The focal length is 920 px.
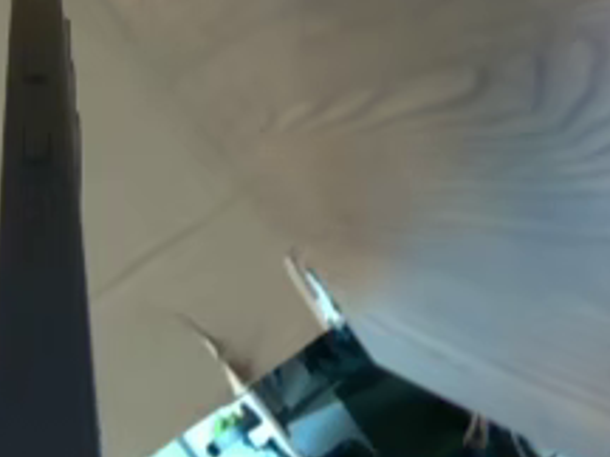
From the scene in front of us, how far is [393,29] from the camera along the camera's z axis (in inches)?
15.90

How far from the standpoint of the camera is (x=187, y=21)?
24.63 inches

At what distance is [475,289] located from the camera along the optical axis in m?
0.52

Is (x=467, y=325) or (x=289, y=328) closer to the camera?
(x=467, y=325)

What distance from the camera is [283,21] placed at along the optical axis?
49.0cm

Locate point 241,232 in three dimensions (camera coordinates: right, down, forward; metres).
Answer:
(-0.059, 0.004, 0.840)

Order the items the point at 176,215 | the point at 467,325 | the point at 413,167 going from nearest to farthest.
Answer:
the point at 413,167
the point at 467,325
the point at 176,215

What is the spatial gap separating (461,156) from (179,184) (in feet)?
1.41

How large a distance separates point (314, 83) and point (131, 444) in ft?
1.44

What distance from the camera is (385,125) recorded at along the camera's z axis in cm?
47.4

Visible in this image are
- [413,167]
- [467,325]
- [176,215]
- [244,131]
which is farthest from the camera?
[176,215]

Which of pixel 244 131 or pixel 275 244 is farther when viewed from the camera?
pixel 275 244

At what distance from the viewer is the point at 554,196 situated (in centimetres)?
38.9

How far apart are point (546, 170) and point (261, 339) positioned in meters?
0.50

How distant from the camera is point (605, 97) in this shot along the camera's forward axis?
0.32 meters

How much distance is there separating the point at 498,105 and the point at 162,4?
341 mm

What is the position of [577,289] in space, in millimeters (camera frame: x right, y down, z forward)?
(111, 27, 426)

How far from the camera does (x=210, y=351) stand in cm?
83.7

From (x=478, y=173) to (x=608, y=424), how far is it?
153mm

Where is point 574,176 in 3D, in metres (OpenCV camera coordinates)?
(0.094, -0.018, 0.368)

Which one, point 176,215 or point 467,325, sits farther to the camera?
point 176,215

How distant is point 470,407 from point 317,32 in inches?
12.44

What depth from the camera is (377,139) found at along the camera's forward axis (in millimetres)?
495
